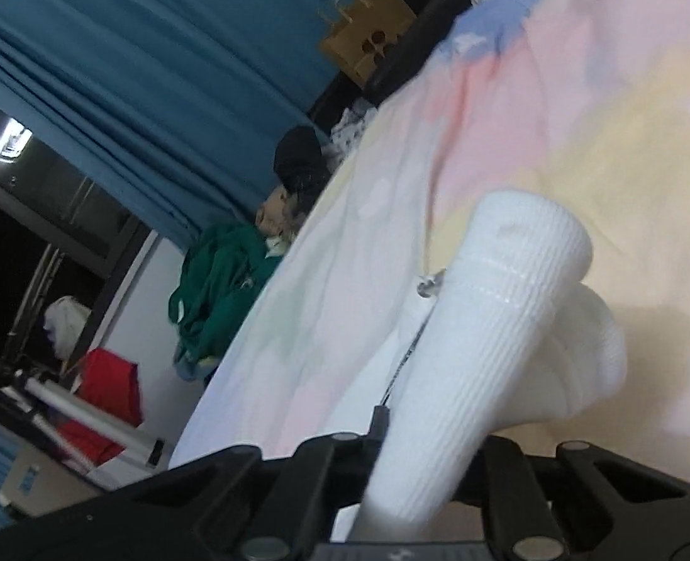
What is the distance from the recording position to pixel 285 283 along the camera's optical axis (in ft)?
1.724

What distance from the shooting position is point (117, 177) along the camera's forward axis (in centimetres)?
142.3

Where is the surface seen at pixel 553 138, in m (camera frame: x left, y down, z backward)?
(-0.154, -0.111, -0.318)

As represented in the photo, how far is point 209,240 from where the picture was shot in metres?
1.396

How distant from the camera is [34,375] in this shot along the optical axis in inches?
40.12

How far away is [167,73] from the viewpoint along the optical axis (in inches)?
56.35

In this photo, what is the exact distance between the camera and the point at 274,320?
50.3 cm

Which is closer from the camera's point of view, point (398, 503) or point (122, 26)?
point (398, 503)

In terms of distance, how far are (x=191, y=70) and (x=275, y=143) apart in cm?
41.6

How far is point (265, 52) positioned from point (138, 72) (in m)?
0.457

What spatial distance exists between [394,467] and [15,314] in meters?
2.243

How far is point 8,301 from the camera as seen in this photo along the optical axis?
1707 mm

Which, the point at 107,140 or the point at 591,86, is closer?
the point at 591,86

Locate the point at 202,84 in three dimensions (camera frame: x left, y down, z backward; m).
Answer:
(0.509, -0.682, -1.485)

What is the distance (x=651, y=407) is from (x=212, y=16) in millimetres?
1734

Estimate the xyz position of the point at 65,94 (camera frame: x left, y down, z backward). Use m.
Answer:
(0.984, -0.649, -1.315)

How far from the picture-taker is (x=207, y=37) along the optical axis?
145.0 cm

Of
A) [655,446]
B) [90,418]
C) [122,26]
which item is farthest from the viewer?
[122,26]

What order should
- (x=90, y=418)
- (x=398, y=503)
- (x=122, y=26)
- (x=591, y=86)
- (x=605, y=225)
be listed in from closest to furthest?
(x=398, y=503) < (x=605, y=225) < (x=591, y=86) < (x=90, y=418) < (x=122, y=26)

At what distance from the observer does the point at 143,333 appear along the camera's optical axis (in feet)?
5.354

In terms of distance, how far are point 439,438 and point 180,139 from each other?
5.271ft

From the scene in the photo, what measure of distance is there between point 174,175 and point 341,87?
639 mm
